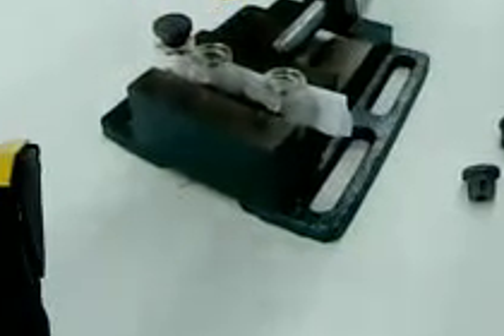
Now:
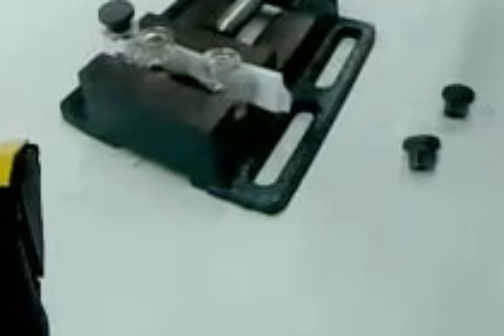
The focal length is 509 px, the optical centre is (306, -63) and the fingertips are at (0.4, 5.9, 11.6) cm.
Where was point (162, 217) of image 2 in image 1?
[210, 239]
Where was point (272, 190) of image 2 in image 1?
[329, 218]
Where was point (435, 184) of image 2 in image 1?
[495, 216]
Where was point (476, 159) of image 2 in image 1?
out of view
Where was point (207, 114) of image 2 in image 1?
[267, 135]
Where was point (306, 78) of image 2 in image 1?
[361, 105]
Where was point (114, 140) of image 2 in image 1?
[160, 160]
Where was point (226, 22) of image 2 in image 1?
[283, 44]
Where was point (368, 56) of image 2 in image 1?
[423, 85]
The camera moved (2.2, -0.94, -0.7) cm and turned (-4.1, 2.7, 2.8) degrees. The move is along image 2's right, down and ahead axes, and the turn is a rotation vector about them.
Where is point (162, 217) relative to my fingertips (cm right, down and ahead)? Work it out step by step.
Same point in image 1: (210, 239)
Lens distortion: too large to triangulate
Depth ≈ 20.5 cm
Right of the camera ≈ -6.7 cm
Down from the camera ≈ 13.1 cm
Offset = (right, down, depth) - fingertips = (-6.7, 13.1, 20.5) - (0.4, 5.9, 11.6) = (-7.1, 7.2, 8.9) cm
Between the fingers? no
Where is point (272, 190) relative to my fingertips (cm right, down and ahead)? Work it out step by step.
Same point in image 1: (329, 218)
Lens distortion: too large to triangulate
Depth ≈ 21.7 cm
Right of the camera ≈ -1.6 cm
Down from the camera ≈ 11.9 cm
Offset = (right, down, depth) - fingertips = (-1.6, 11.9, 21.7) - (0.4, 5.9, 11.6) = (-2.0, 6.0, 10.1) cm
Between the fingers? no
